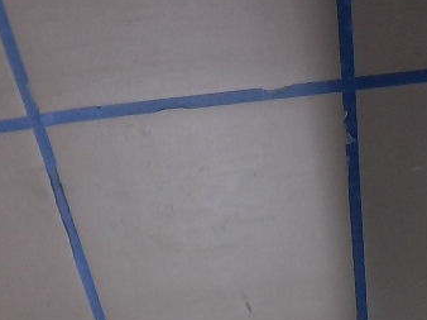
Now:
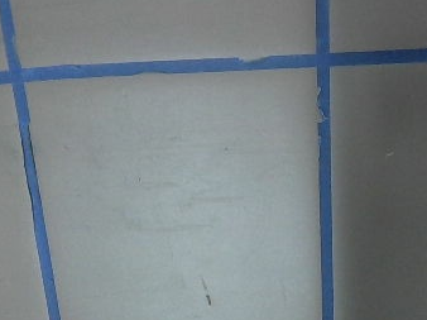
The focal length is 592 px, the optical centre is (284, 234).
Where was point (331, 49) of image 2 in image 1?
[356, 74]
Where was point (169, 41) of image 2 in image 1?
[189, 76]
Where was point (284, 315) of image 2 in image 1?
[320, 316]
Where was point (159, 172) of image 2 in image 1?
[191, 201]
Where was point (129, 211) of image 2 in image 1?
[165, 238]
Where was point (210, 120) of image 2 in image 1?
[237, 150]
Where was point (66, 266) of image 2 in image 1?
[109, 289]
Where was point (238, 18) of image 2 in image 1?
[258, 48]
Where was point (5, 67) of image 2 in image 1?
[23, 114]
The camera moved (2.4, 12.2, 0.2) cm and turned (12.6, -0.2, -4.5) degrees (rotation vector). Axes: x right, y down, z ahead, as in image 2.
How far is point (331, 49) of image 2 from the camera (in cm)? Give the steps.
Match in image 1: (356, 74)
Lens distortion: small
Without the rotation = (356, 74) rotated by (-12.6, 0.2, 4.5) degrees = (363, 214)
Shift in y = 214 - 49 = 165 px
Pixels from centre = 214 - 234 = -20 px
Depth = (focal length * move down - pixels from centre * move ahead) / shift = (592 * 12.2 - (-20) * 0.2) / 165 = (7222.4 - (-4)) / 165 = 7226.4 / 165 = 43.8 cm
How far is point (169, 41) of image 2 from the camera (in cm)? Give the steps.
Match in image 1: (189, 76)
Lens distortion: small
Without the rotation = (189, 76) rotated by (-12.6, 0.2, 4.5) degrees = (202, 203)
Shift in y = 203 - 41 = 162 px
Pixels from centre = 203 - 234 = -31 px
Depth = (focal length * move down - pixels from centre * move ahead) / shift = (592 * 12.2 - (-31) * 0.2) / 162 = (7222.4 - (-6.2)) / 162 = 7228.6 / 162 = 44.6 cm
